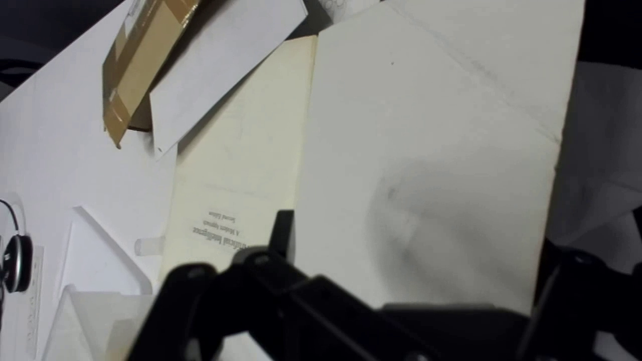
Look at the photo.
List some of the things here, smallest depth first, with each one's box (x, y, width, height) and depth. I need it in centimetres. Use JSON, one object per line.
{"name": "white paper sheet", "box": [559, 62, 83, 130], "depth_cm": 19.9}
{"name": "white paper sheet", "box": [546, 173, 96, 72], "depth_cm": 20.1}
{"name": "white paper sheet", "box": [295, 0, 288, 313], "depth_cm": 20.6}
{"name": "white paper sheet", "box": [150, 0, 157, 159], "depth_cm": 34.0}
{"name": "clear plastic container", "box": [43, 285, 111, 76], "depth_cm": 35.0}
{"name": "cardboard box", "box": [103, 0, 98, 148], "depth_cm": 40.8}
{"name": "clear plastic ruler", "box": [26, 246, 18, 113], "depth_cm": 81.8}
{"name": "black headphones", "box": [0, 199, 33, 94], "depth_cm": 84.2}

